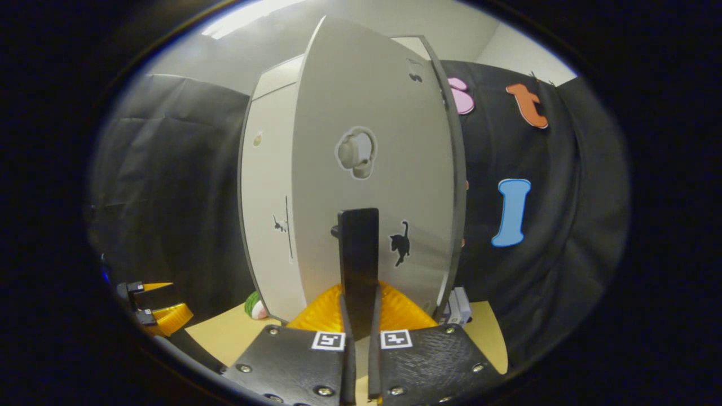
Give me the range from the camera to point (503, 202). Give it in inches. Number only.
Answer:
20.8
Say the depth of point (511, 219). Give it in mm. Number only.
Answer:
522
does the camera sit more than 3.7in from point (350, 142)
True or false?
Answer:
True
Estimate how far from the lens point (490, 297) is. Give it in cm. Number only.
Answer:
61.6
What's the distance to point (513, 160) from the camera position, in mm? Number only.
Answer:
482
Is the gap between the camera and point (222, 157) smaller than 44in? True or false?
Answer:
True
